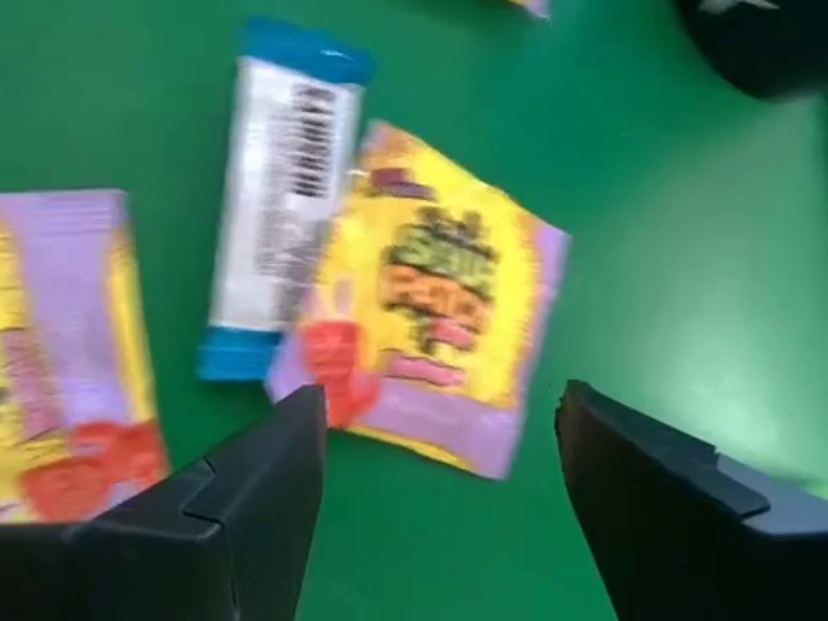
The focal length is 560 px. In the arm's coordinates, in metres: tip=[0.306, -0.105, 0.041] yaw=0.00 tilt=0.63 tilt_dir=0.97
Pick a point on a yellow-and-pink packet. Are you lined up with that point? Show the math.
Yellow-and-pink packet: at (430, 323)
Where the gripper would land, going straight down: (380, 403)
Error right in the picture ≈ 0.014 m
Error up in the picture ≈ 0.021 m
Picture right, in the arm's axes = (cos(yaw), sin(yaw)) = (cos(0.00), sin(0.00)) = (1.000, 0.000)
Picture up, in the arm's axes = (-sin(yaw), cos(yaw)) = (0.000, 1.000)
Move = error right * picture right + error up * picture up = 0.014 * (1.000, 0.000) + 0.021 * (0.000, 1.000) = (0.014, 0.021) m
New position = tip + move = (0.306, -0.105) + (0.014, 0.021) = (0.320, -0.084) m
Distance to move = sqrt(0.014^2 + 0.021^2) = 0.025 m
Lined up (within 0.02 m)? 0.025 >= 0.02, so no
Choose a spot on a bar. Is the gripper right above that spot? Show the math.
Bar: at (283, 195)
Where the gripper would land, going straight down: (380, 403)
Error right in the picture ≈ -0.027 m
Error up in the picture ≈ 0.051 m
Picture right, in the arm's axes = (cos(yaw), sin(yaw)) = (cos(0.00), sin(0.00)) = (1.000, 0.000)
Picture up, in the arm's axes = (-sin(yaw), cos(yaw)) = (0.000, 1.000)
Move = error right * picture right + error up * picture up = -0.027 * (1.000, 0.000) + 0.051 * (0.000, 1.000) = (-0.027, 0.051) m
New position = tip + move = (0.306, -0.105) + (-0.027, 0.051) = (0.279, -0.054) m
Distance to move = sqrt((-0.027)^2 + 0.051^2) = 0.058 m
Lined up (within 0.02 m)? 0.058 >= 0.02, so no
